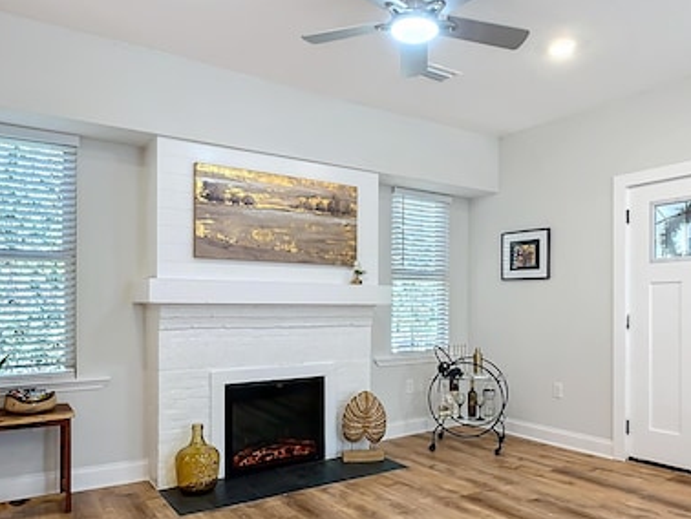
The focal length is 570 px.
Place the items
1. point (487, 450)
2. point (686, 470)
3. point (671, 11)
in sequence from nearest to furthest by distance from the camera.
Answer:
1. point (671, 11)
2. point (686, 470)
3. point (487, 450)

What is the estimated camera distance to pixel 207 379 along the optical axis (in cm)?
394

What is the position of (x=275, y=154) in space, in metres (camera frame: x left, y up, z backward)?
(0.49, 0.74, -4.23)

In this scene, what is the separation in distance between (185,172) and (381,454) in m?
2.46

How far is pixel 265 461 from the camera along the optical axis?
4093mm

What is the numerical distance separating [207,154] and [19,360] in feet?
5.75

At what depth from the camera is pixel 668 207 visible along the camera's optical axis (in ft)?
13.2

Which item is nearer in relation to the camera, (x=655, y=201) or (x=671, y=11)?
(x=671, y=11)

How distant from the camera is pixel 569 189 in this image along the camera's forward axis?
470 centimetres

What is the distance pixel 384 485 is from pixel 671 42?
331 centimetres

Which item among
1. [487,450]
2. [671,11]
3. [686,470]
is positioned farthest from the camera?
[487,450]

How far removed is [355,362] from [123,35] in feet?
9.01

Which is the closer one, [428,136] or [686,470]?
[686,470]

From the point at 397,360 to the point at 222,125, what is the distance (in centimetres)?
250

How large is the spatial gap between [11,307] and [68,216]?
66cm

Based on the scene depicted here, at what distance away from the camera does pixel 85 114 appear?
3561mm

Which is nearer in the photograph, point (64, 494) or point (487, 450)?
point (64, 494)

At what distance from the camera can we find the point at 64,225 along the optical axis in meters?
3.82

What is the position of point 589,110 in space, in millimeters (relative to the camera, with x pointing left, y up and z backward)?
(-1992, 1195, -4566)

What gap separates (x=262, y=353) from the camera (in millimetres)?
4181

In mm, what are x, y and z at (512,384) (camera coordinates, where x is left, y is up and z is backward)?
(-1548, -1162, -5038)

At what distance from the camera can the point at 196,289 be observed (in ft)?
12.6

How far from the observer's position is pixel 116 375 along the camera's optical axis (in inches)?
153
